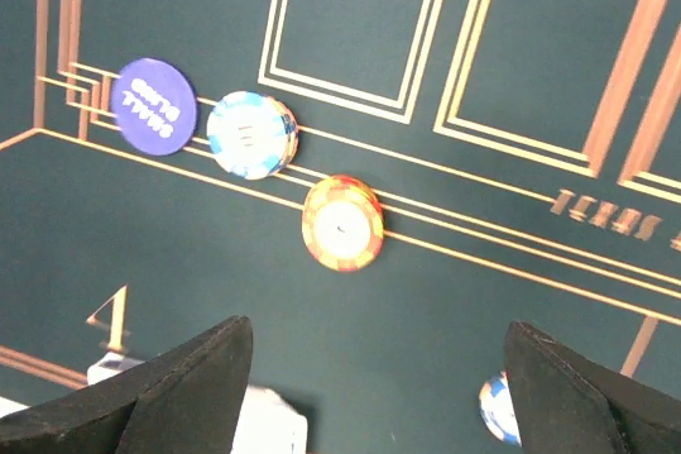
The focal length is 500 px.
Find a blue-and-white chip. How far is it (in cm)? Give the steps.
Position in the image: (249, 135)
Endpoints: (206, 135), (297, 135)
Size in pixels = 297 − 206 = 91 px
True size ≈ 4.4 cm
Distance = focal length × true size / size in pixels = 500 × 4.4 / 91 = 24.2 cm
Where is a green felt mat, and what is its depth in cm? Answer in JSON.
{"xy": [492, 282], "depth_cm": 25.8}
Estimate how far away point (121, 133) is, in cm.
26.8
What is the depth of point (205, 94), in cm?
25.5
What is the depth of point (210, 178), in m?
0.267
